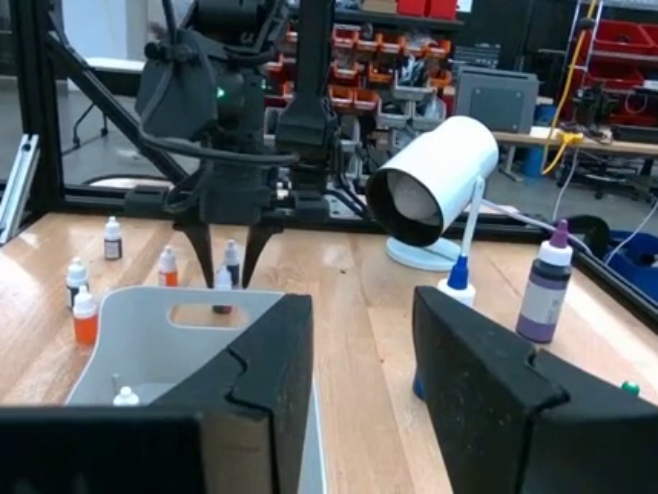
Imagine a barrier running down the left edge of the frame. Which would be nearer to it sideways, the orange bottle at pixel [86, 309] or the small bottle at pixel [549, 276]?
The orange bottle.
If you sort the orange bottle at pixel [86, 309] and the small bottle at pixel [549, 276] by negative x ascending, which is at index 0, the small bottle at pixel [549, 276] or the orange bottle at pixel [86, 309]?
The small bottle.
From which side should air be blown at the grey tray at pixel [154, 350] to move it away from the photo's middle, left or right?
Right.
